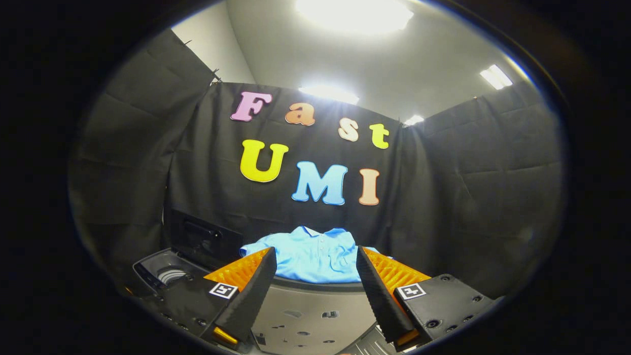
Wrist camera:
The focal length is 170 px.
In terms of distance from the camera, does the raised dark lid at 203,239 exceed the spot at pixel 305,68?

no

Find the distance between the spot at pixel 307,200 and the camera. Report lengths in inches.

42.3 inches from the camera.

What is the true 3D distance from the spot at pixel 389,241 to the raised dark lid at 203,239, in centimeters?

roughly 112.1 centimeters

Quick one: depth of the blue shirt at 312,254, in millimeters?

The blue shirt at 312,254 sits about 380 millimeters away.

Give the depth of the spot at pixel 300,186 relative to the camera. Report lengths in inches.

About 42.9 inches from the camera.

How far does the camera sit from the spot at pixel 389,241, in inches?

The camera is 40.0 inches from the spot at pixel 389,241.

